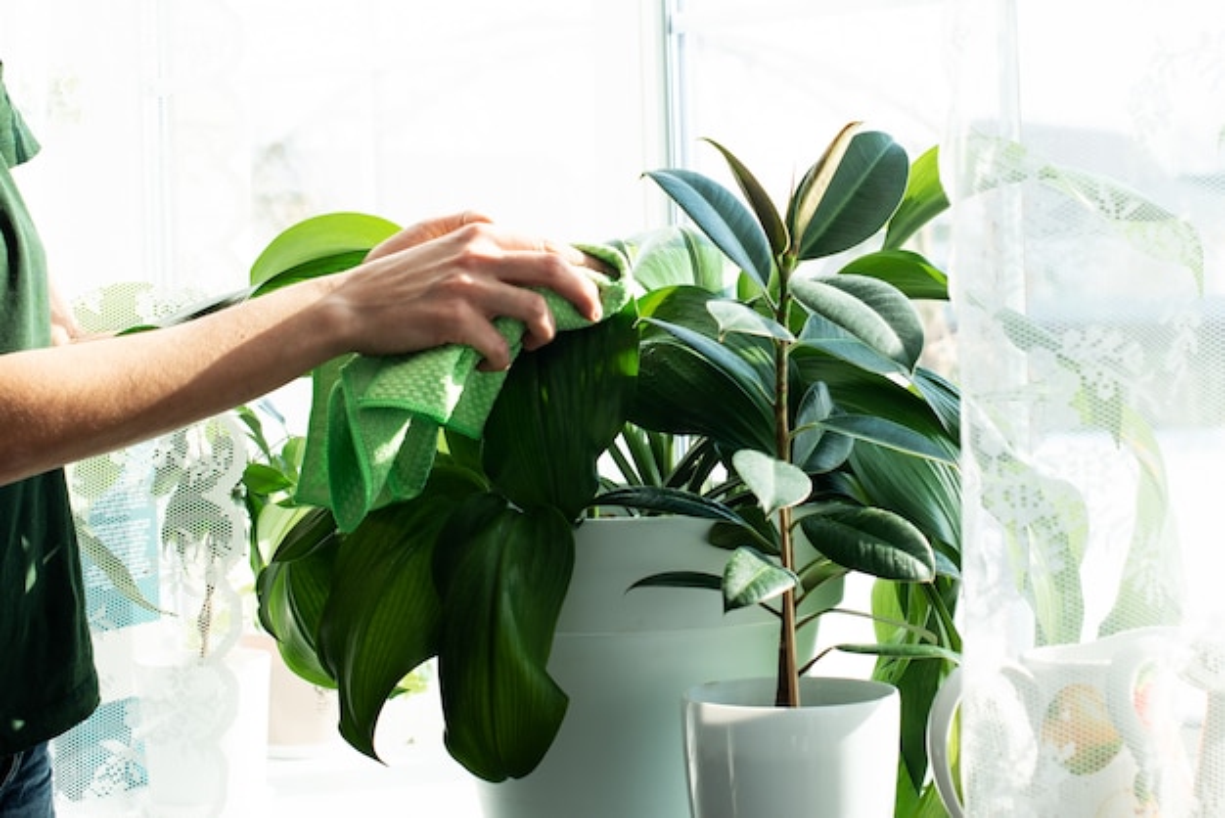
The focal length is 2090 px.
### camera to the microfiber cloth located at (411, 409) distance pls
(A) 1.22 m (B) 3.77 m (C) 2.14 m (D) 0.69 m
(A) 1.22 m

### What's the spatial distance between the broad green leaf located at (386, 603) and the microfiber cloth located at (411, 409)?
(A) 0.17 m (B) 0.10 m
(A) 0.17 m

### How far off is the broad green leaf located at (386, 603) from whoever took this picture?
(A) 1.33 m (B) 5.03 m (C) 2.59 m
(A) 1.33 m

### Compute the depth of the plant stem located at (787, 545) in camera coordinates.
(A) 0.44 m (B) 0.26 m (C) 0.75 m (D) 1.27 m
(D) 1.27 m

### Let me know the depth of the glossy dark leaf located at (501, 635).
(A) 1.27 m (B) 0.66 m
(A) 1.27 m

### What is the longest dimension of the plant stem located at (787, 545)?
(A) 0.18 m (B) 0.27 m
(B) 0.27 m

